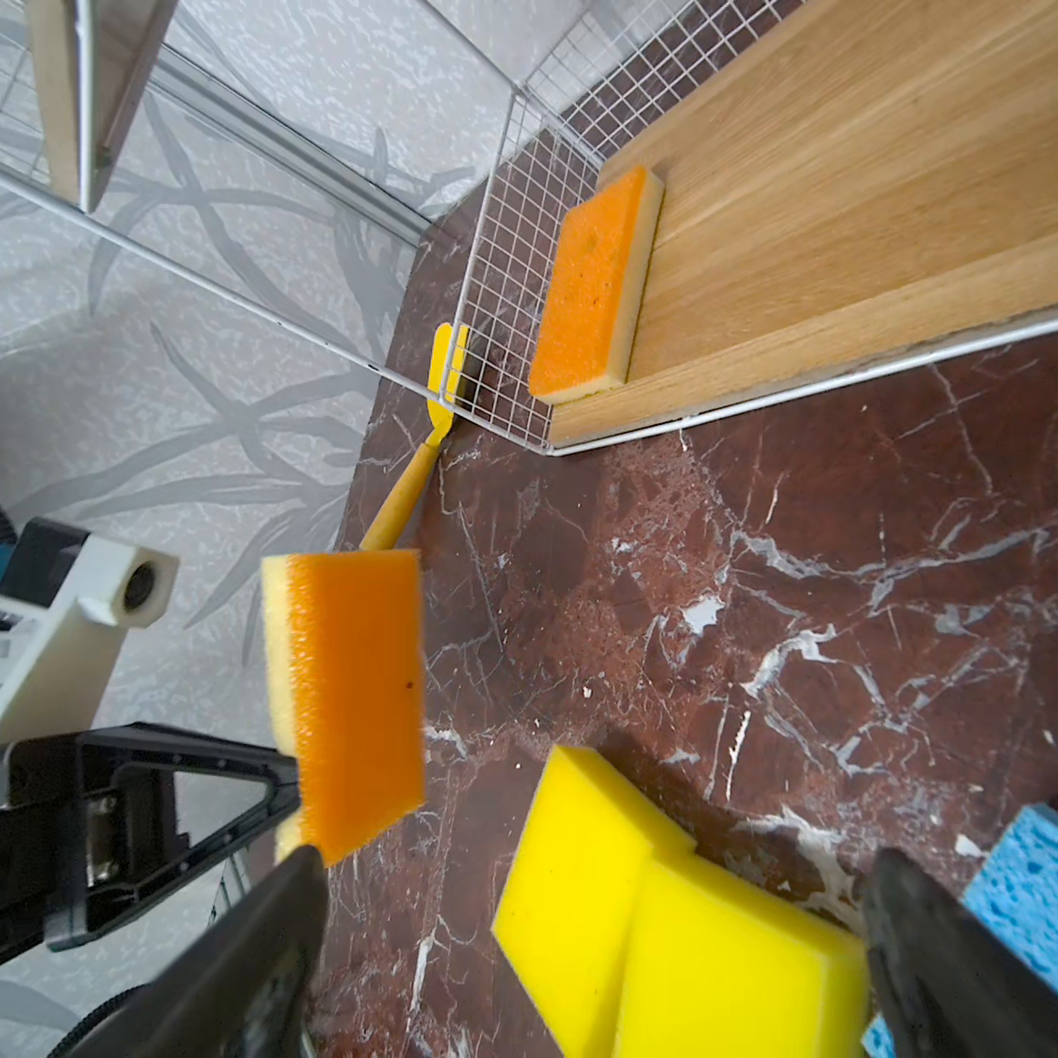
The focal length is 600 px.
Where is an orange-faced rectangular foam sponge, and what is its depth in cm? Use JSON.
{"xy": [607, 233], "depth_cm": 33.5}
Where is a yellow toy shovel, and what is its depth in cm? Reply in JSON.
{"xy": [390, 523], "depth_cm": 50.9}
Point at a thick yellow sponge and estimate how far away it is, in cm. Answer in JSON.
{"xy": [595, 831], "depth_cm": 23.9}
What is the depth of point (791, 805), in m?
0.21
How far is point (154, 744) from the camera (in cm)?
22.4
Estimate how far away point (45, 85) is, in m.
0.17
